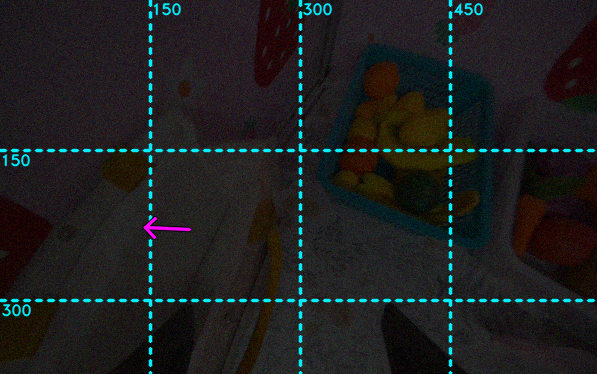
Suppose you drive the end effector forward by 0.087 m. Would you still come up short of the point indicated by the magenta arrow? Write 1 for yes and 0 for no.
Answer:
1
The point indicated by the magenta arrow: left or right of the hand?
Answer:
Left.
